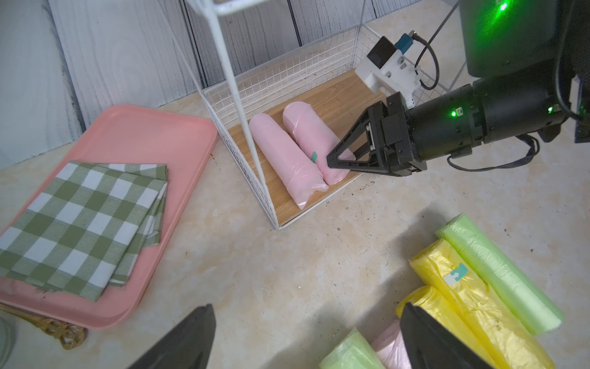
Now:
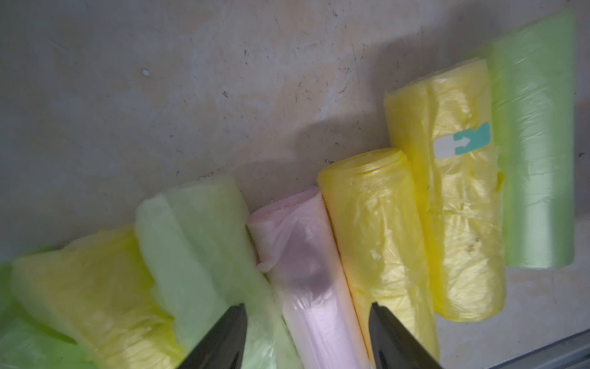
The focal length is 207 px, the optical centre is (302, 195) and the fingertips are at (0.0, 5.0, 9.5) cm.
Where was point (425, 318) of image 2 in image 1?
out of view
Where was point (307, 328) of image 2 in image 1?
out of view
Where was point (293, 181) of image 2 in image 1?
[382, 321]
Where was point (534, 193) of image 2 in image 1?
[511, 284]
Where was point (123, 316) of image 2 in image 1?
out of view
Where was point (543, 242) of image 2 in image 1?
[541, 309]
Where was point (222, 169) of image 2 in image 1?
[343, 326]
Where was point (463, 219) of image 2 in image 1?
[482, 312]
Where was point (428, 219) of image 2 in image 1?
[466, 318]
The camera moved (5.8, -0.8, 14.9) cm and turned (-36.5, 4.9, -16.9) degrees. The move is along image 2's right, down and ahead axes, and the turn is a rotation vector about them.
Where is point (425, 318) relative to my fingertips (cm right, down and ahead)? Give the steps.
Match in image 1: out of view, so can't triangulate
Estimated depth ≈ 11.9 cm
Right of the camera ≈ 7.1 cm
Down from the camera ≈ 6.6 cm
From the fingertips = (right, down, depth) - fingertips = (7.1, 6.6, 11.9) - (0.0, 5.0, 9.5) = (7.1, 1.6, 2.4) cm
Between the fingers? no
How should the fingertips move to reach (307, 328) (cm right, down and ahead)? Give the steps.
Match in image 1: out of view, so can't triangulate
Estimated depth ≈ 11.8 cm
Right of the camera ≈ 0.3 cm
Down from the camera ≈ 7.1 cm
From the fingertips = (right, down, depth) - fingertips = (0.3, 7.1, 11.8) - (0.0, 5.0, 9.5) = (0.3, 2.1, 2.3) cm
Between the fingers? no
